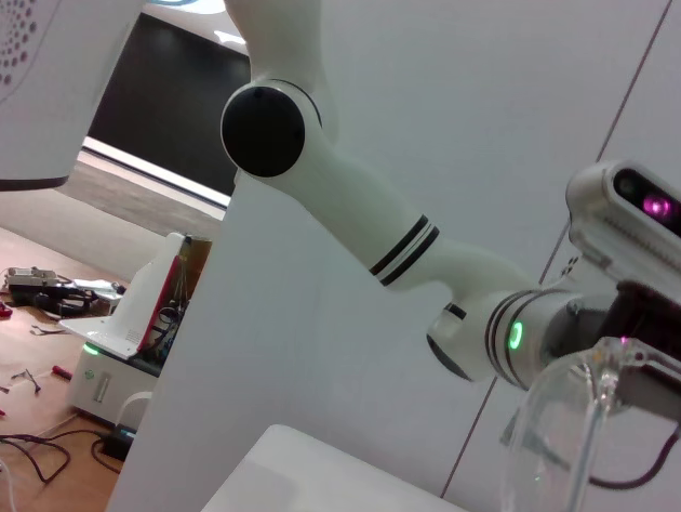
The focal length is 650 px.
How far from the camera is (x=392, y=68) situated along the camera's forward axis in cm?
70.8

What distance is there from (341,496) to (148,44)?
365.6cm

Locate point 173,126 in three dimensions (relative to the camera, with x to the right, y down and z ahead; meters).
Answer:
(-0.962, -0.748, 3.806)

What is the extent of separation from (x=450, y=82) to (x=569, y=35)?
0.417 ft

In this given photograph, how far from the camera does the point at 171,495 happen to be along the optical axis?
798 mm

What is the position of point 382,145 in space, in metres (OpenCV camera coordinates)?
(0.046, -0.121, 0.715)

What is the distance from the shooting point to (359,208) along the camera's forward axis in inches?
16.90

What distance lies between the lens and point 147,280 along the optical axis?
2050 mm

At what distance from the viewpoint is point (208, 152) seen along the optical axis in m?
3.783

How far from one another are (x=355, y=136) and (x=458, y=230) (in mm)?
153

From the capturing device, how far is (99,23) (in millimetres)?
250

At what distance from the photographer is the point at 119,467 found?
72.61 inches

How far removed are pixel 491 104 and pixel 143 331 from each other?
156.9 cm

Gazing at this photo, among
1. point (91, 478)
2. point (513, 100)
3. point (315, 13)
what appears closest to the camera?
point (315, 13)

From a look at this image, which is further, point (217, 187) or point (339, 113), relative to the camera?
point (217, 187)

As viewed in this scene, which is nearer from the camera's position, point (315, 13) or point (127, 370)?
point (315, 13)

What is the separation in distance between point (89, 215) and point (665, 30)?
336.5 centimetres

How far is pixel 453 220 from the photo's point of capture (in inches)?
27.85

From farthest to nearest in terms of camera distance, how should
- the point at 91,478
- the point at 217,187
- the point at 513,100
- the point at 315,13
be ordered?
the point at 217,187 → the point at 91,478 → the point at 513,100 → the point at 315,13

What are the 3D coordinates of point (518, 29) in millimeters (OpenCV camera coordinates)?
(185, -235, 685)

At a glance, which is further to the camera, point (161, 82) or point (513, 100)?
point (161, 82)

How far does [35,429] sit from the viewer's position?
6.048ft

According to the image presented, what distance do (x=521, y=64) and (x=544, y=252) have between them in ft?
0.650
